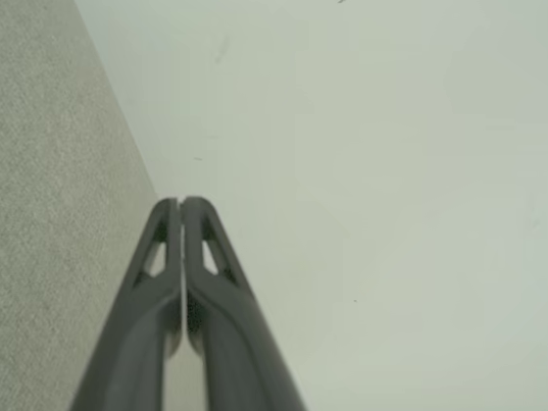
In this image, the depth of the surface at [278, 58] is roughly 22.8in.
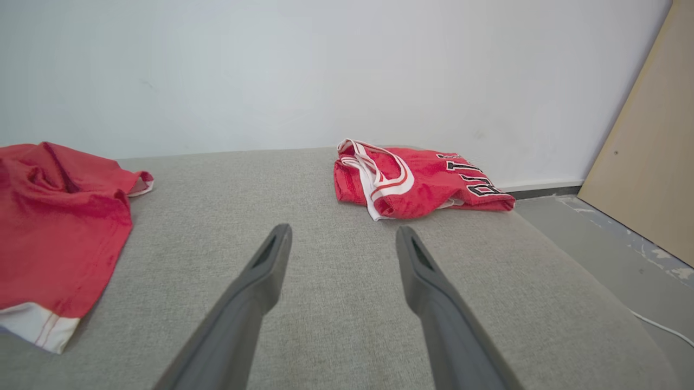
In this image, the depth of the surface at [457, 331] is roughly 2.6in.
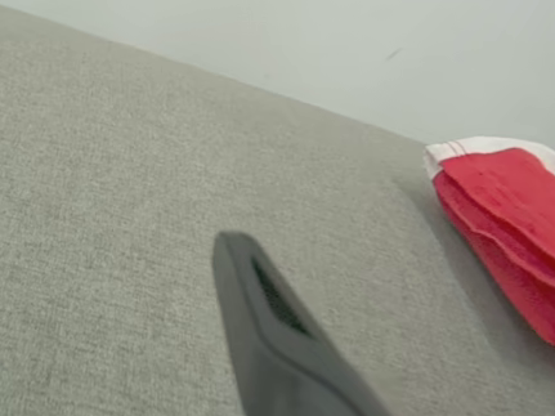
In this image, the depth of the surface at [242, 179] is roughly 12.5in.
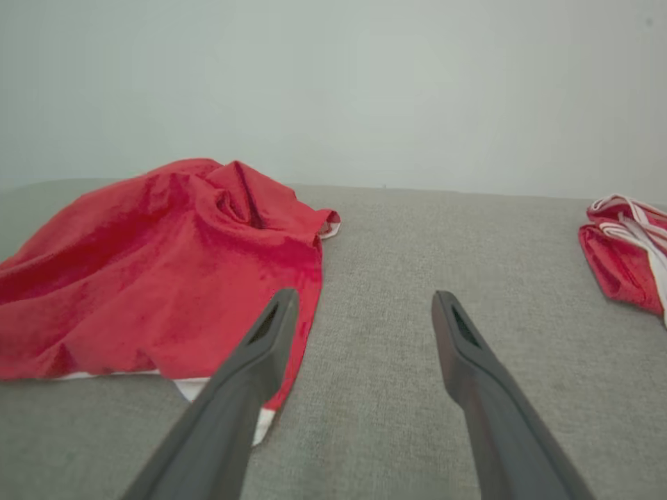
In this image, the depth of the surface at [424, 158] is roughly 24.3in.
